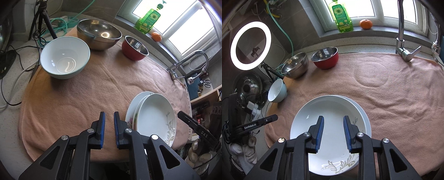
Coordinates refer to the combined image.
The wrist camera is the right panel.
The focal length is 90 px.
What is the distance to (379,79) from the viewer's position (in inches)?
9.05

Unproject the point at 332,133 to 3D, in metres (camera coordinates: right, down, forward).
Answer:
(-0.002, 0.091, 0.194)

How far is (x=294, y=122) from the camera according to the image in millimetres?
197

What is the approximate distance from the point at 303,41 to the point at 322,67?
0.38m

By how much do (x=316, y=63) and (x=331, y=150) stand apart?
0.923 ft

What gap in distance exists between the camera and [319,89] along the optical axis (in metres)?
0.29

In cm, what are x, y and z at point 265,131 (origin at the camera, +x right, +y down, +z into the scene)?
(-32.7, 16.7, 28.7)

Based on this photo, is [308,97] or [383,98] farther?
[308,97]

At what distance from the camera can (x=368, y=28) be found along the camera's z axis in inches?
13.08

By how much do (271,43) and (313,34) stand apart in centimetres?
36.1

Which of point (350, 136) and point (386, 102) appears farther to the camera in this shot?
point (386, 102)

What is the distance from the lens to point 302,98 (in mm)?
298

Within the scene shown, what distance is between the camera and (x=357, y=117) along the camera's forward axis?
16.0 cm

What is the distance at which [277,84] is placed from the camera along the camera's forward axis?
334 mm

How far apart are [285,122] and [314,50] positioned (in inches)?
20.00

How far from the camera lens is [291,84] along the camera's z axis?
0.37m

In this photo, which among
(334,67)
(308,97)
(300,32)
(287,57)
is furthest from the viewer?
(287,57)
